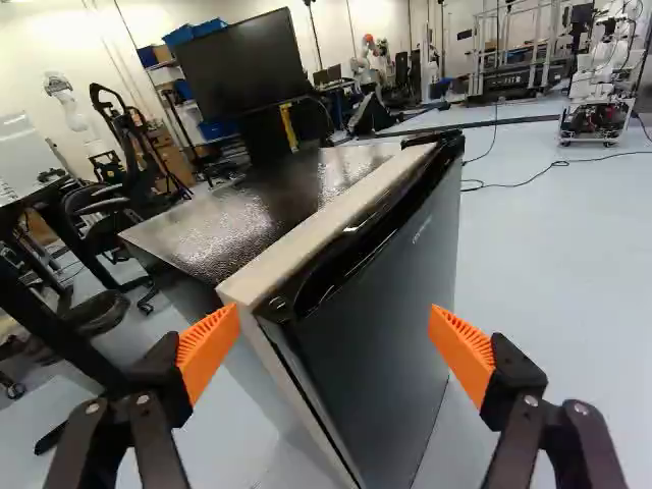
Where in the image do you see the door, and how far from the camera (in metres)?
(382,326), 0.279 metres

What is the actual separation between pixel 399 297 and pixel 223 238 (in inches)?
8.86

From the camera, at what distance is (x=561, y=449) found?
99mm

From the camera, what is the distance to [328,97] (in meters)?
5.819

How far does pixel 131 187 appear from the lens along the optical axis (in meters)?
1.186

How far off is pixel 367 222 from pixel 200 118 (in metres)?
5.166

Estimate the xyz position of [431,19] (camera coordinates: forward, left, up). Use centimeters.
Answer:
(709.2, -284.9, 711.0)

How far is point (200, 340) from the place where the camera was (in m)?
0.134

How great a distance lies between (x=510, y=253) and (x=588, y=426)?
1510 mm

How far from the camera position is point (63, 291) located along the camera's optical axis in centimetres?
200.9

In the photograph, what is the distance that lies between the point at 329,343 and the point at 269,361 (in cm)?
8.0

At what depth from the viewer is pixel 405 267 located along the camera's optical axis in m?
0.300

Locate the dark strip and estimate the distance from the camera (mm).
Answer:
(351, 245), 229 mm

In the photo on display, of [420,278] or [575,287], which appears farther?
[575,287]

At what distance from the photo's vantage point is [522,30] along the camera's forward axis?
487.1 cm

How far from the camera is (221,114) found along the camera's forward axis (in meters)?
3.529

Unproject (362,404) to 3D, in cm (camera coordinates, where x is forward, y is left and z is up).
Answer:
(28.0, -3.0, -17.2)

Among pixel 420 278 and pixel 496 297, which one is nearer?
pixel 420 278

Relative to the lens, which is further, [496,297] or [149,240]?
[496,297]
